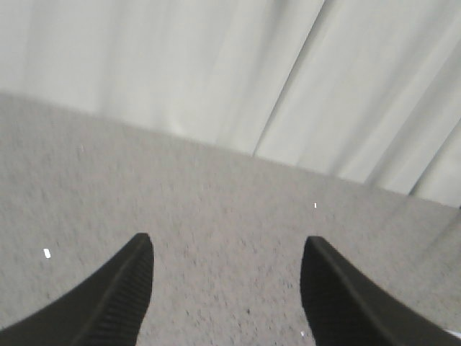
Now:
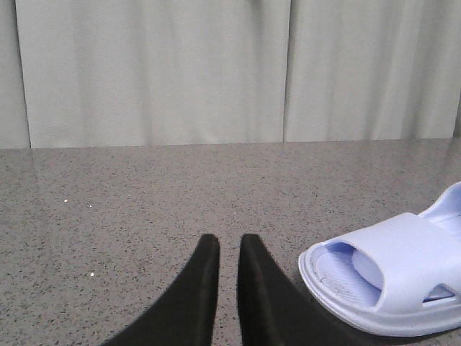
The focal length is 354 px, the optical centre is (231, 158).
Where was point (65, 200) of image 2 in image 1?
out of view
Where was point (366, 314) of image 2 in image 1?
out of view
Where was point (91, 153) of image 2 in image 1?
[23, 106]
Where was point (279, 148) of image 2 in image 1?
[248, 164]
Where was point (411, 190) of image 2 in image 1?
[367, 264]
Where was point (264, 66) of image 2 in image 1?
[264, 70]
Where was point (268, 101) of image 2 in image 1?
[254, 108]
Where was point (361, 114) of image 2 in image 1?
[338, 149]
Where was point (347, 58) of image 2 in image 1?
[349, 88]
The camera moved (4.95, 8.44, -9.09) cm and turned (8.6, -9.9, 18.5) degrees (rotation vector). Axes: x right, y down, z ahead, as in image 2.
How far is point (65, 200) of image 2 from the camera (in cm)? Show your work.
Match in image 1: out of view, so can't triangulate
Depth by eye ≈ 42.5 cm
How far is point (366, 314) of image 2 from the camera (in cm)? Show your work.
Match in image 1: out of view, so can't triangulate
Depth by eye ≈ 24.4 cm
